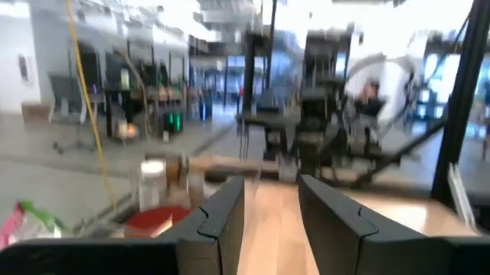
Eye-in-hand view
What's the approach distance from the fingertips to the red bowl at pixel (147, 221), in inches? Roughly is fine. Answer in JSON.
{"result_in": 9}
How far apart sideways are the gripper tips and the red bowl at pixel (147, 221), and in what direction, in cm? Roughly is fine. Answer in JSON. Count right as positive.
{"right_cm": -17}
